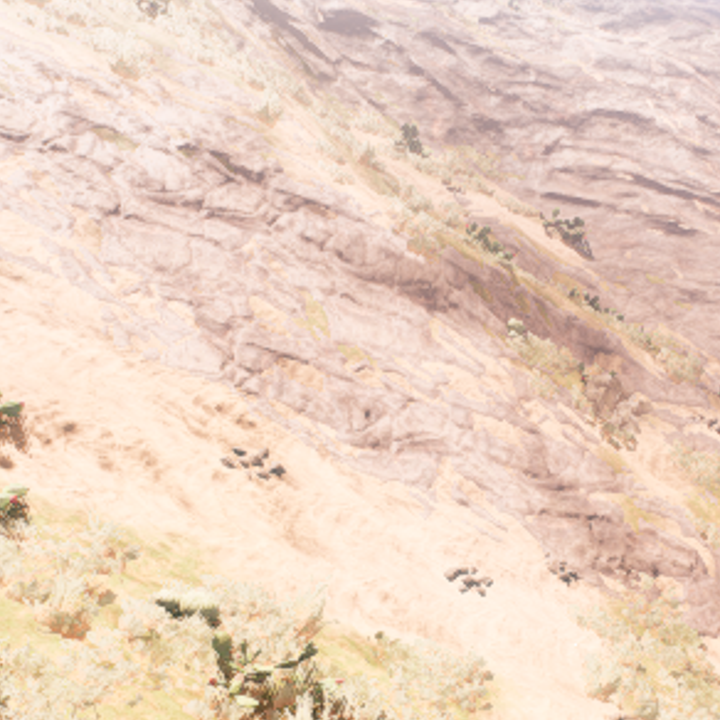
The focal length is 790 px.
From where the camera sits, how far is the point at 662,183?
2389cm

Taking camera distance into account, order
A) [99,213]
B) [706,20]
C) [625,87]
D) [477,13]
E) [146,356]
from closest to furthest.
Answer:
1. [146,356]
2. [99,213]
3. [625,87]
4. [477,13]
5. [706,20]

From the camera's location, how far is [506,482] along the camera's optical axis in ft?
35.2

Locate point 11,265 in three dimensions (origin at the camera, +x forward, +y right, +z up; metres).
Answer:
(10.01, -3.87, 0.94)

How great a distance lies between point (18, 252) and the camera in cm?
1023

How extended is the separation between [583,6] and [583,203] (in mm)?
19496

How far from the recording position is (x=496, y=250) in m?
15.3

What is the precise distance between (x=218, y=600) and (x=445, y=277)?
8.73 metres

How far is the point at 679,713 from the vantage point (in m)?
7.67

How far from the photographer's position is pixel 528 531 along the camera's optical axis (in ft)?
33.3

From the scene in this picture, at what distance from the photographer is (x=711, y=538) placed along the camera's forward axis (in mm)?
11034

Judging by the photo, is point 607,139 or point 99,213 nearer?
point 99,213

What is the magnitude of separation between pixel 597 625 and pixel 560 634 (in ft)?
2.22

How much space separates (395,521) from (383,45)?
20.1 meters

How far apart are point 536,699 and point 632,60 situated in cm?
2921

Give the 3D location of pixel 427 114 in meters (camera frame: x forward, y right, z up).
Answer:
(24.09, 2.13, 6.70)

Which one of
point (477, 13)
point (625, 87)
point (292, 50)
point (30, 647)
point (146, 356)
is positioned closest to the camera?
point (30, 647)

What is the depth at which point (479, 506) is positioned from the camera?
10.2m

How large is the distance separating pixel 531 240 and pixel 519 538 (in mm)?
9796

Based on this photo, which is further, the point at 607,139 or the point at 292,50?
the point at 607,139

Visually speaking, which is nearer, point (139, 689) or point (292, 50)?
point (139, 689)

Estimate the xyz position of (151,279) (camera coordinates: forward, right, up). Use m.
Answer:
(10.85, -2.54, 0.89)

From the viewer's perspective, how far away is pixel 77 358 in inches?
359
